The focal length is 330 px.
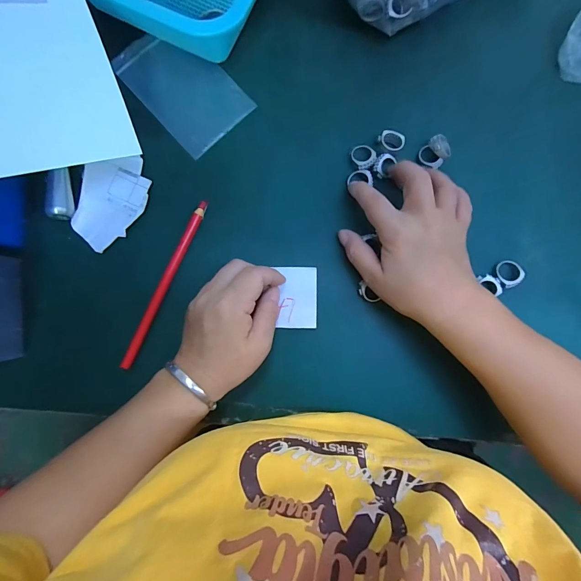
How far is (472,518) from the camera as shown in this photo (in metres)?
0.173

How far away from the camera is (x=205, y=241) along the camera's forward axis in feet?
1.031

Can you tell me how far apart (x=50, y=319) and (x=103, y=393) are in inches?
3.38

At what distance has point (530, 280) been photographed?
32.1 centimetres

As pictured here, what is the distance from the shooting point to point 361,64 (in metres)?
0.333

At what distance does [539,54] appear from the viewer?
0.341 m

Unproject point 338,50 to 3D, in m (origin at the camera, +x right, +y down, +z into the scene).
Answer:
(0.047, -0.236, 0.329)

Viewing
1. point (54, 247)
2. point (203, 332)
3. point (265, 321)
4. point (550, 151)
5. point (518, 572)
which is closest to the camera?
point (518, 572)

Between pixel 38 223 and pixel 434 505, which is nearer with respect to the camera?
pixel 434 505

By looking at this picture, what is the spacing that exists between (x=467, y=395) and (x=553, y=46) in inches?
14.15

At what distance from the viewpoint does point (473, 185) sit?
32.4 centimetres

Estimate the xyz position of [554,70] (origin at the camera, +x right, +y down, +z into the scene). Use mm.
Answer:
(268, -223, 339)

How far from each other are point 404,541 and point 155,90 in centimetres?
39.0

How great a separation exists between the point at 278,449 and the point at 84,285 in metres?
0.244

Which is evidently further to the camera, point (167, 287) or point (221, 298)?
point (167, 287)

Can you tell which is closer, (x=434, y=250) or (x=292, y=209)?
(x=434, y=250)

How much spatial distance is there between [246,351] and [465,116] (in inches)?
12.38

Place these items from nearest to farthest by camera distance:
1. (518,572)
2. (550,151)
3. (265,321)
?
(518,572)
(265,321)
(550,151)

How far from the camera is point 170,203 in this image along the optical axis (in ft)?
1.008

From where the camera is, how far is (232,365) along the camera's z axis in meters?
0.257

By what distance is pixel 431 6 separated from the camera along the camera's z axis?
31.0 cm

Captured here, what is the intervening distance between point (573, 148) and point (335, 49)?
0.262m

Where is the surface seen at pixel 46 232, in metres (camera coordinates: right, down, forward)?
(-0.222, -0.052, 0.303)
